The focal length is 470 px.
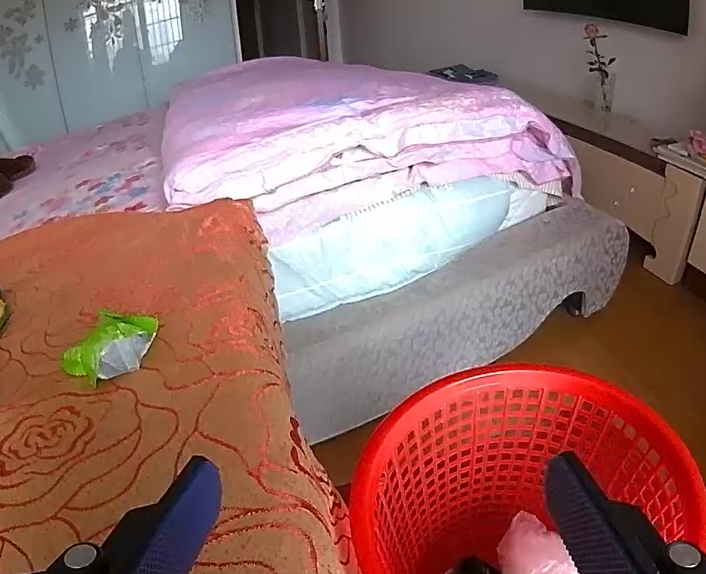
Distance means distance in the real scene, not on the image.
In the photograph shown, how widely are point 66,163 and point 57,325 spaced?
1.48 metres

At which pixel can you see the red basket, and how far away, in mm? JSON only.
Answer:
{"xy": [463, 416], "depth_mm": 301}

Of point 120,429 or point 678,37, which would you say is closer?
point 120,429

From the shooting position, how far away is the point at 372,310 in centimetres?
86.7

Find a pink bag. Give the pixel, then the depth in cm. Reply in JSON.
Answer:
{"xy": [539, 568], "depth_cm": 26.5}

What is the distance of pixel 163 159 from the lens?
87.2 centimetres

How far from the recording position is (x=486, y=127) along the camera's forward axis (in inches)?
35.48

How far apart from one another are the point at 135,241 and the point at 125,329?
7.39 inches

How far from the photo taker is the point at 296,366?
78.8cm

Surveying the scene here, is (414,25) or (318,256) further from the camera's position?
(414,25)

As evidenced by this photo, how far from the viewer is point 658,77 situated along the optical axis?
55.94 inches

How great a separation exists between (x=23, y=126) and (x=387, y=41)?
2.95 metres

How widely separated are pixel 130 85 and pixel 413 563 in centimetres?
381.4

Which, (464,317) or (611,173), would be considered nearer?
(464,317)

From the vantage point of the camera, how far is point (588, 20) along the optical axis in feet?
5.39

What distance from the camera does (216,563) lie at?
0.505 feet

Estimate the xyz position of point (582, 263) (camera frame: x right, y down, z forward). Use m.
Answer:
(0.540, -0.067, 1.012)

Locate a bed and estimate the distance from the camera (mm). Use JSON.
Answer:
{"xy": [350, 143], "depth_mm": 808}

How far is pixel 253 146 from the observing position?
2.492ft

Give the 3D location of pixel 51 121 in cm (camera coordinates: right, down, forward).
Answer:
(-239.0, -137.4, 296.7)
